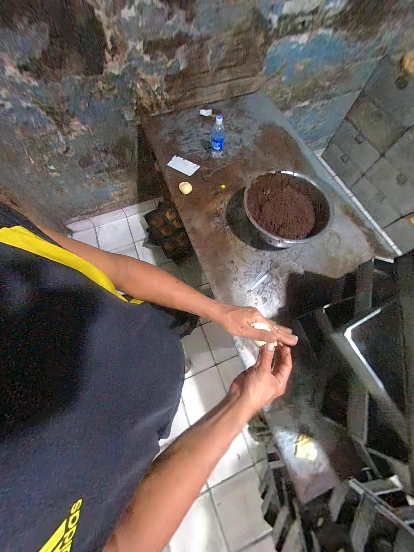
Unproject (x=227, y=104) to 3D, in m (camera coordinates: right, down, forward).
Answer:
(0.135, -1.124, 1.165)

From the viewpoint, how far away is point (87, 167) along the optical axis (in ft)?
4.18

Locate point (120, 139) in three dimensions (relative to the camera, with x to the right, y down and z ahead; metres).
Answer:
(-0.523, -0.824, 1.076)

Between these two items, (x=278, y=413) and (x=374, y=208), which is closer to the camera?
(x=278, y=413)

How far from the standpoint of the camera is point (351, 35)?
1000 mm

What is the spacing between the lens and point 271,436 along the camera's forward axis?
69.0 centimetres

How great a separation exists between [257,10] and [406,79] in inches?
49.15

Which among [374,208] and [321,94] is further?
[374,208]

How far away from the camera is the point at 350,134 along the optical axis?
1533mm

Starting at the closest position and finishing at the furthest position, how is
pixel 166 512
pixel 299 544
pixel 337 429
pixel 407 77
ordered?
pixel 166 512
pixel 337 429
pixel 299 544
pixel 407 77

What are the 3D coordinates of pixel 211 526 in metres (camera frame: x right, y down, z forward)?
(0.028, 1.511, 1.072)

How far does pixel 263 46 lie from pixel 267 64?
10.1 cm

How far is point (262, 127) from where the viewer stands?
978 millimetres

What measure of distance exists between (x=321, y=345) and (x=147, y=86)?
153.5cm

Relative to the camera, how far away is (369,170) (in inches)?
57.83

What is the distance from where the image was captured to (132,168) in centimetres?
125.7

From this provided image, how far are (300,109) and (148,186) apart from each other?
1.29m

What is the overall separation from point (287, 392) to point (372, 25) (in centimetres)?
193.2

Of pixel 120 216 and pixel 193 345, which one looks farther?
pixel 120 216

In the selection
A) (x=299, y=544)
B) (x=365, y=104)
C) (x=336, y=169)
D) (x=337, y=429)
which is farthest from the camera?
(x=336, y=169)

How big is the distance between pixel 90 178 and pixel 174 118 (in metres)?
0.77

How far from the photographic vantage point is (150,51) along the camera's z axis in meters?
0.85

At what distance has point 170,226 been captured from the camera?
4.920 feet
